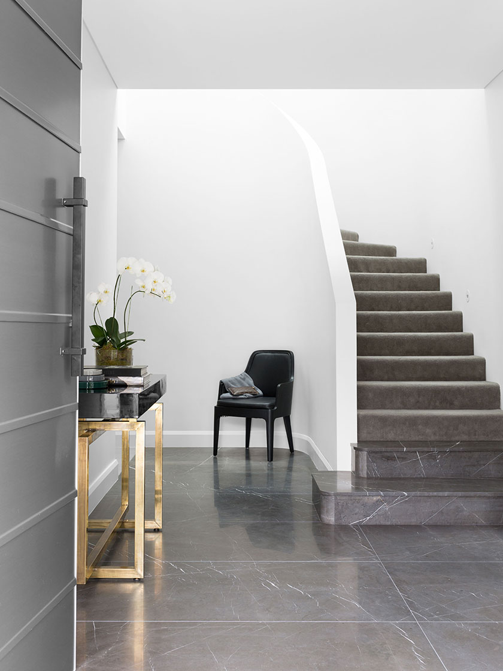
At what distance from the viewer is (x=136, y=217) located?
550cm

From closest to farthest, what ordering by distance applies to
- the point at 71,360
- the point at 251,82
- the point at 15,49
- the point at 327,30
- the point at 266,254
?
the point at 15,49
the point at 71,360
the point at 327,30
the point at 251,82
the point at 266,254

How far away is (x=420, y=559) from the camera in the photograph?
8.66ft

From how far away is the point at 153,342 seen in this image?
5496 millimetres

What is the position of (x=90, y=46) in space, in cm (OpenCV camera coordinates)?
(-91, -163, 332)

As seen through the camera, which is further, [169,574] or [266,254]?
[266,254]

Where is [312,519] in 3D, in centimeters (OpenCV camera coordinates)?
(33, 101, 324)

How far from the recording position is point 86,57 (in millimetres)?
3229

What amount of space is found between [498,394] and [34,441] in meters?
3.30

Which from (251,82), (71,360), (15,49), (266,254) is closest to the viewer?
(15,49)

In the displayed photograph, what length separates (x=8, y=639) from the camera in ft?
4.50

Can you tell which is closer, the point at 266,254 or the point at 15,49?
the point at 15,49

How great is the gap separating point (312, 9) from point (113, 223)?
1.92m

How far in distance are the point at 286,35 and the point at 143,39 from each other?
80cm

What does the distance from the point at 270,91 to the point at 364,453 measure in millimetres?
4187

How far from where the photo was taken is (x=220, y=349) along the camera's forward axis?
218 inches

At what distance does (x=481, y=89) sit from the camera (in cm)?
416

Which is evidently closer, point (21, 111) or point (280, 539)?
point (21, 111)

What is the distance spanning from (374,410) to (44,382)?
105 inches

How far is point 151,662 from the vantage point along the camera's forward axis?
1805 mm

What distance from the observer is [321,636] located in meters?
1.97

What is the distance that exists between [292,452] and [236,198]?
240 cm

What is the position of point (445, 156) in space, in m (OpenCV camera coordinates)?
(1.64, -1.51, 4.97)
